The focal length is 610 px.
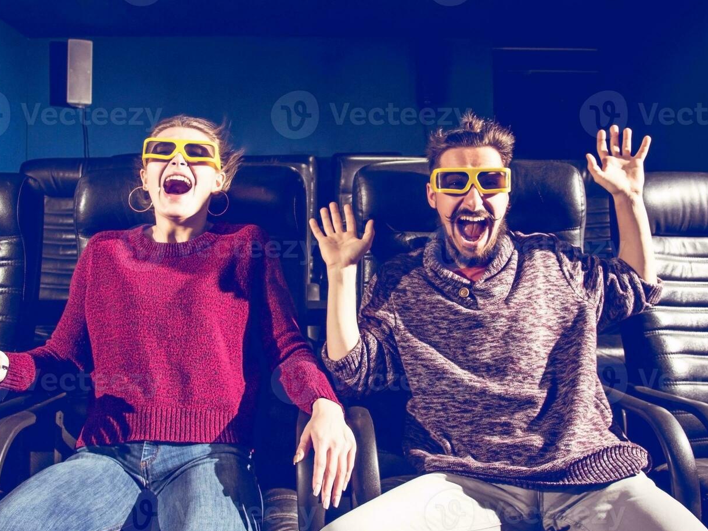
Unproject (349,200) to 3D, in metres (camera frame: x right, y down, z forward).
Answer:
(-0.02, -0.26, 2.39)

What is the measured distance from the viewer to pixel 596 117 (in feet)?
18.0

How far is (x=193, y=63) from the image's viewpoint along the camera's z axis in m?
5.78

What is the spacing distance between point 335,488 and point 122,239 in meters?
0.88

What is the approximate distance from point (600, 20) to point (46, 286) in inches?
187

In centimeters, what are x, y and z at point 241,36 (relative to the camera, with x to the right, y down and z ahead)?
(-108, -220, 579)

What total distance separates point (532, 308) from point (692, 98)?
3.03 metres

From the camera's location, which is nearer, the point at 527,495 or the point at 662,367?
the point at 527,495

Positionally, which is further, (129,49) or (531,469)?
(129,49)

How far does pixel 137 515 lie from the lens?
4.23ft

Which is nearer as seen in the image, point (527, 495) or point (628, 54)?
point (527, 495)

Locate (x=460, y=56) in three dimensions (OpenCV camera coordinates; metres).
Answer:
(1.03, -2.02, 5.92)

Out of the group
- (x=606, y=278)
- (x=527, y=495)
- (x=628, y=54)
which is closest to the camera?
(x=527, y=495)

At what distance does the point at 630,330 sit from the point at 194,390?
1262 mm

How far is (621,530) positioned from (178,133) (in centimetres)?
139

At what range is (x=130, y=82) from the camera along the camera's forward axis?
576 centimetres

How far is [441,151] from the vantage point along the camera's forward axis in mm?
1648

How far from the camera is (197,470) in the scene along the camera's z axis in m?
1.31

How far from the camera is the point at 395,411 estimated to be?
5.39 feet

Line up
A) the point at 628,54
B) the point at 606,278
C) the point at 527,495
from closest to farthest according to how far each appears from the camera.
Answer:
the point at 527,495, the point at 606,278, the point at 628,54

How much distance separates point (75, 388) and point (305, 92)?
472cm

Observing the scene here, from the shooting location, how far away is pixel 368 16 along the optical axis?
5.24m

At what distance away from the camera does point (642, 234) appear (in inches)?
62.6
